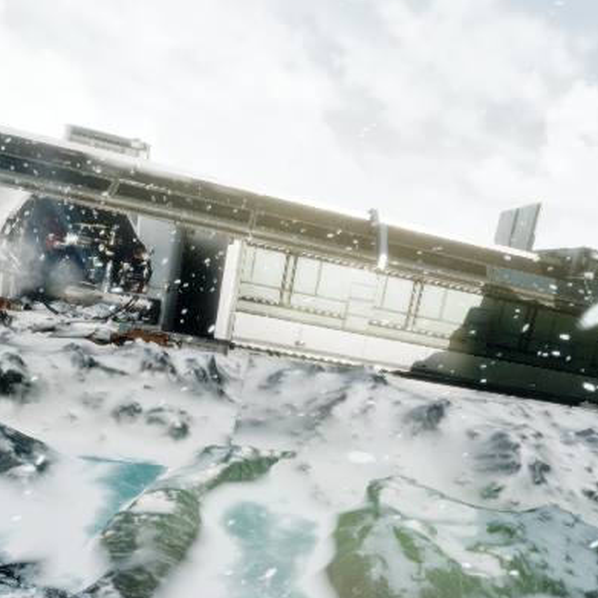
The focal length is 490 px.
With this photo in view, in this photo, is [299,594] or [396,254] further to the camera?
[396,254]

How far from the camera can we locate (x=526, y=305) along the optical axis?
545 inches

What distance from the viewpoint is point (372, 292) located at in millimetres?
13607

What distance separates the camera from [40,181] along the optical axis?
1369cm

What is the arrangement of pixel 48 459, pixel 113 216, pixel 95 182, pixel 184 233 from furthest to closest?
pixel 113 216 > pixel 95 182 > pixel 184 233 > pixel 48 459

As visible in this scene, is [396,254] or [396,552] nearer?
[396,552]

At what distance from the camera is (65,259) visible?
70.7 feet

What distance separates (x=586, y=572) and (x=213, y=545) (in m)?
4.99

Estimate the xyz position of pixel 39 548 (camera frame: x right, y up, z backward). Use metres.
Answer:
(-2.74, -2.68, -5.31)

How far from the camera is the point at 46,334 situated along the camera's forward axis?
11882 millimetres

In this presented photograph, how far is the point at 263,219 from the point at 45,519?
46.1 ft

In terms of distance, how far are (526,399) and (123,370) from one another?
1118 cm

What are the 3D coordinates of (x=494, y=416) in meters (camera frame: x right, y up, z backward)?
(4.78, -2.86, -11.15)

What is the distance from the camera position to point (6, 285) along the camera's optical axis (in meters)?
13.3

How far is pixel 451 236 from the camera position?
16.8 meters

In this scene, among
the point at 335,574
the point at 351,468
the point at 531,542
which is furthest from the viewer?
the point at 351,468

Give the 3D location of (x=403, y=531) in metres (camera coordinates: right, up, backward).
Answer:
(1.33, -2.98, -5.81)

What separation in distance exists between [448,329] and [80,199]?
10.2 metres

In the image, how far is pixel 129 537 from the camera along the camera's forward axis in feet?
17.5

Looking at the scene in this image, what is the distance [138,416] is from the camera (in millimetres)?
8656

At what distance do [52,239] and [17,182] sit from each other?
33.1 feet

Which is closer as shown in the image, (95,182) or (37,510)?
(37,510)

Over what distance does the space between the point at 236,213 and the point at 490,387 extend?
426 inches
